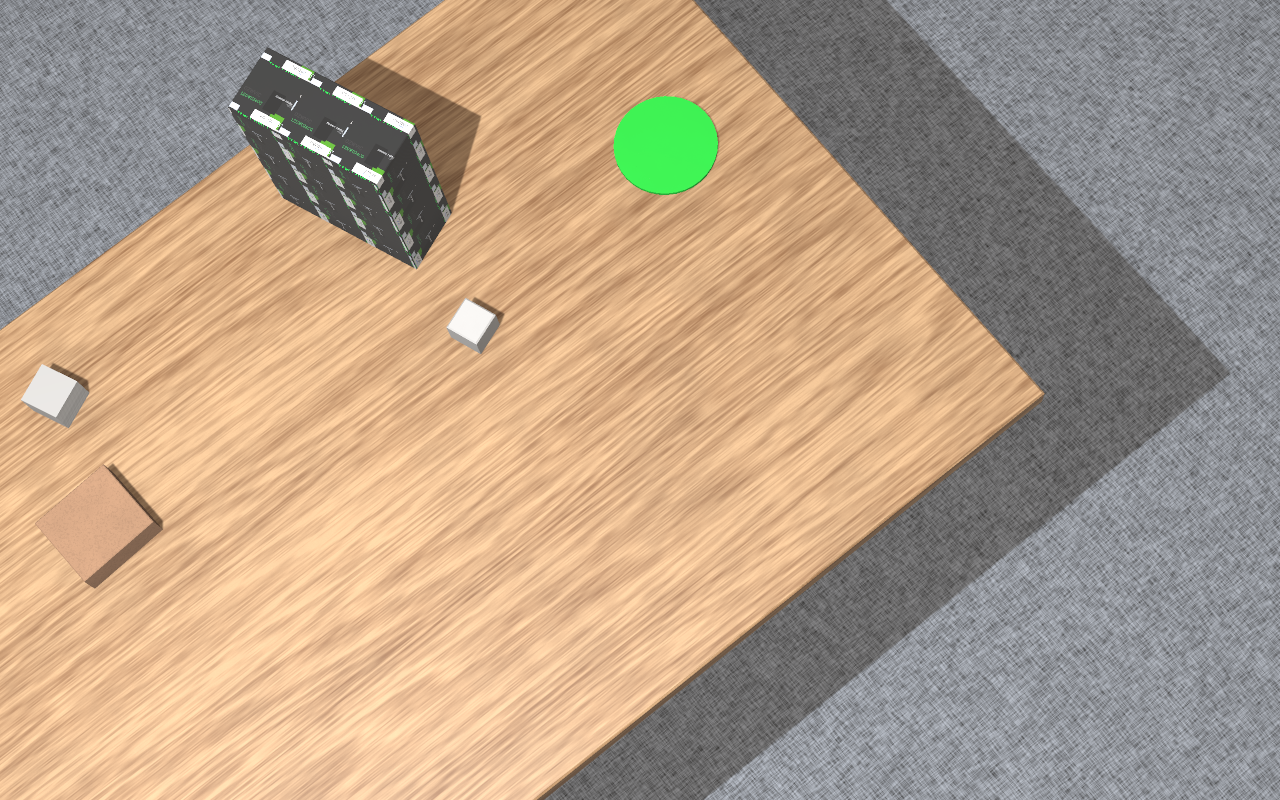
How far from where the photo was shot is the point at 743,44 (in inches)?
123.79

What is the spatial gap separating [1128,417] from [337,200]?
1.323m

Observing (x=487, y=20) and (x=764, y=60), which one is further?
(x=764, y=60)

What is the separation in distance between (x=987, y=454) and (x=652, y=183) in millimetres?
1005

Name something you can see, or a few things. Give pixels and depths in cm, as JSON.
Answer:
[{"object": "cube", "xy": [473, 326], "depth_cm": 204.4}, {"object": "coaster", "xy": [665, 145], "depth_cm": 211.0}]

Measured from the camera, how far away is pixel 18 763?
1996 millimetres

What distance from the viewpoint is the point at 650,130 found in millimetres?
2115

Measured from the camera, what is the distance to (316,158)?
191.7cm

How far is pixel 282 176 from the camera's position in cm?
204.5

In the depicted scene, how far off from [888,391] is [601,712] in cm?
38.1

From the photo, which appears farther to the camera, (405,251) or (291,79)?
(405,251)

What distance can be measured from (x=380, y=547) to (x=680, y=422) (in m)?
0.289

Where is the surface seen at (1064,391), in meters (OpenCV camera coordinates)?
(0.553, -0.011, 2.980)

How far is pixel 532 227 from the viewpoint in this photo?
2.101m

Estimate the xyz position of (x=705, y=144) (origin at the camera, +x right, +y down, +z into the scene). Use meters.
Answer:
(0.060, -0.235, 2.107)

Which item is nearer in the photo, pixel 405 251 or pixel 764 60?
pixel 405 251

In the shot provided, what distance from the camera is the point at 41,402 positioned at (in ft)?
6.714

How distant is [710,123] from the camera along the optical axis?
2.113m
